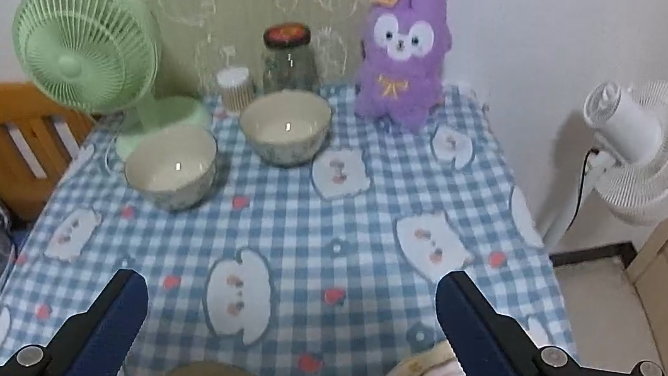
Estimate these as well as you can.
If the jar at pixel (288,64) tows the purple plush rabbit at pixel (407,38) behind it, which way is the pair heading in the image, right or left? left
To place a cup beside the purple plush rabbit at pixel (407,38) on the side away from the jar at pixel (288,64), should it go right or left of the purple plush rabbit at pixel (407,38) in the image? right
